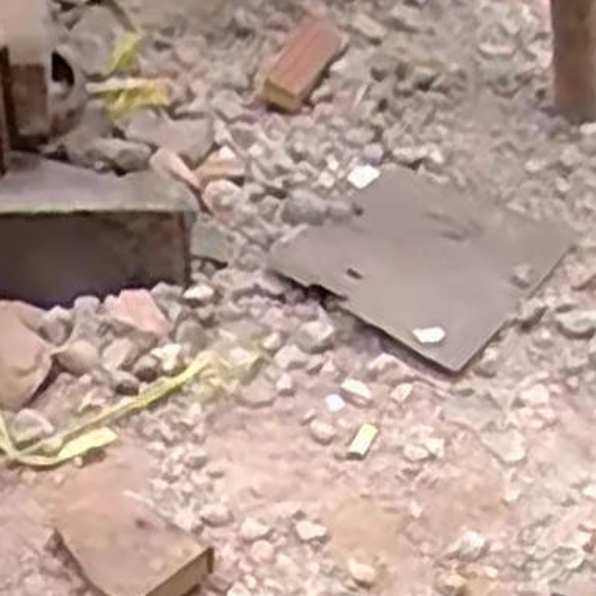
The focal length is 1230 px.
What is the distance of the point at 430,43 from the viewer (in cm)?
122.0

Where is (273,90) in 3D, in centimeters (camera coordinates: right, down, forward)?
(-2.0, -17.6, 107.2)

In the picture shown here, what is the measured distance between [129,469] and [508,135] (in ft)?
1.72

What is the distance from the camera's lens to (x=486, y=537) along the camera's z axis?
26.64 inches

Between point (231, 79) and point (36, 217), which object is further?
point (231, 79)

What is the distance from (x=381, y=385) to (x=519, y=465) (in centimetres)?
10.8

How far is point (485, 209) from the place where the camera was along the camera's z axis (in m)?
0.98

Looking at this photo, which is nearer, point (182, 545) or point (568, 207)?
point (182, 545)

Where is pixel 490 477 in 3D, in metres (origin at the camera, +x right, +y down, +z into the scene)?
(0.114, 0.106, 0.724)

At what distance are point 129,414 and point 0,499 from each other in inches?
3.81

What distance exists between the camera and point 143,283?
812mm

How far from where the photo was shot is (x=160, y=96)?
3.275 feet

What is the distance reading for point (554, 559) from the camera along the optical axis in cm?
65.8

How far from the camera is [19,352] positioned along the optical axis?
2.473 ft

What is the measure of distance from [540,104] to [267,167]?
0.31 metres

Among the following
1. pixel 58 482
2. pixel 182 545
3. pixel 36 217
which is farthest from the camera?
pixel 36 217

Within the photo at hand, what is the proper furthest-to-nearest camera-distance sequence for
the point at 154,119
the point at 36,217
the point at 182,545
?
the point at 154,119 → the point at 36,217 → the point at 182,545

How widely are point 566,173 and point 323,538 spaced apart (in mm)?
477

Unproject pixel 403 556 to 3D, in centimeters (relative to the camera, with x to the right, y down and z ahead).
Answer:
(5.7, 13.9, 65.5)

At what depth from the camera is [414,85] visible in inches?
43.65

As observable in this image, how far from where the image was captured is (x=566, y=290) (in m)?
0.90

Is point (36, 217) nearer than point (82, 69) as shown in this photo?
Yes

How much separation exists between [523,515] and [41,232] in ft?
1.17
